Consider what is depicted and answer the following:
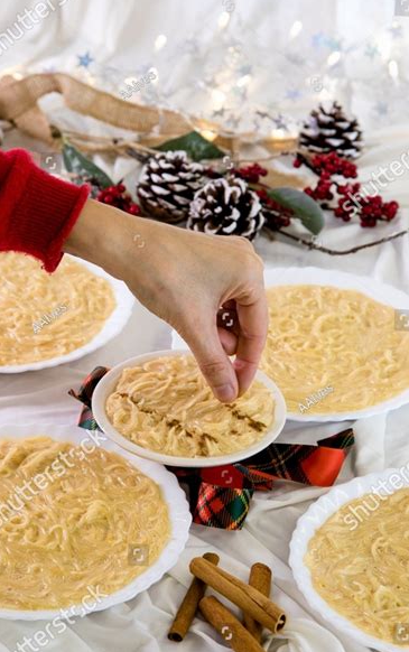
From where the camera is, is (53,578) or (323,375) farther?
(323,375)

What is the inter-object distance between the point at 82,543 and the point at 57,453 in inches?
10.5

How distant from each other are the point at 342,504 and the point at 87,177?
1586mm

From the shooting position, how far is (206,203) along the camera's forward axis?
9.77 feet

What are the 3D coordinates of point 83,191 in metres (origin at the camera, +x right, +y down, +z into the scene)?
(-0.23, -0.25, 1.94)

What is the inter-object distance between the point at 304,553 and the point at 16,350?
3.15 ft

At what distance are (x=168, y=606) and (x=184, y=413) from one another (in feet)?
1.34

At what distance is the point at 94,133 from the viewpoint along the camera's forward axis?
12.0 ft

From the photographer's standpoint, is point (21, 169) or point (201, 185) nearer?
point (21, 169)

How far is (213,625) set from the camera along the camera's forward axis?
1.88 meters

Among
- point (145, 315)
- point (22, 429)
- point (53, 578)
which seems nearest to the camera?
point (53, 578)

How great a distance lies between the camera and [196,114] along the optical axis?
3.82 meters

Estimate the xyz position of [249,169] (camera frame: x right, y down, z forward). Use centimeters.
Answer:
(14, -49, 325)

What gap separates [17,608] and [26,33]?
3122mm

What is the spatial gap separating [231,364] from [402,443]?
58 centimetres

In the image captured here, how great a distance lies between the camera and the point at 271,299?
2772mm

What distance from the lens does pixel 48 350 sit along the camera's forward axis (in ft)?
8.42

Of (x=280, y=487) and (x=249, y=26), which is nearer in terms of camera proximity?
(x=280, y=487)

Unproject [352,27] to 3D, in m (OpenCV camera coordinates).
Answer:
(0.66, -1.32, 4.61)

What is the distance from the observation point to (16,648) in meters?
1.82

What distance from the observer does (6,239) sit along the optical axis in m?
1.94

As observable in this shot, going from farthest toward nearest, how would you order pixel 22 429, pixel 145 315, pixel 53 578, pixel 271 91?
pixel 271 91, pixel 145 315, pixel 22 429, pixel 53 578

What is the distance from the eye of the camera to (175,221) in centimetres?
322
